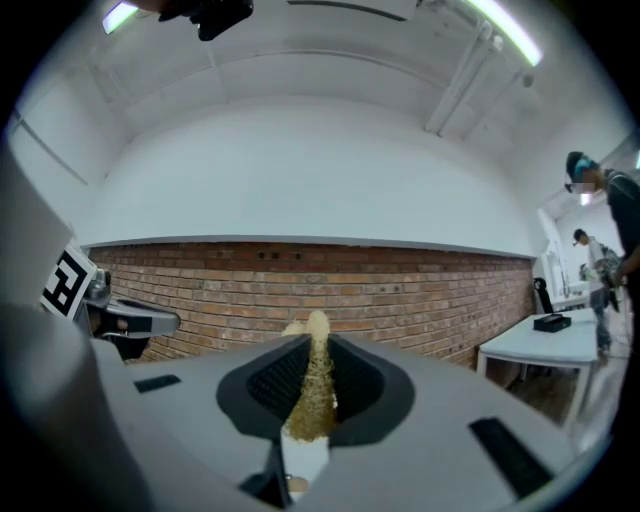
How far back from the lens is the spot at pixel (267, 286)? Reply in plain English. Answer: I'd estimate 28.1 inches.
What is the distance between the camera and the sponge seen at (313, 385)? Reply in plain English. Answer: The sponge seen at (313, 385) sits about 3.6 inches away.
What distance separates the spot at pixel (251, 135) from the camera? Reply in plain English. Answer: I'd say 32.8 inches.
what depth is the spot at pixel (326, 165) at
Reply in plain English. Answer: It's about 31.4 inches away.
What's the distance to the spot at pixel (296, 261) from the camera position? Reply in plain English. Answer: That's 30.0 inches.
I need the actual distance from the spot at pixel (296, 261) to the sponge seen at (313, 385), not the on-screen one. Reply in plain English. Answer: Looks like 27.0 inches.
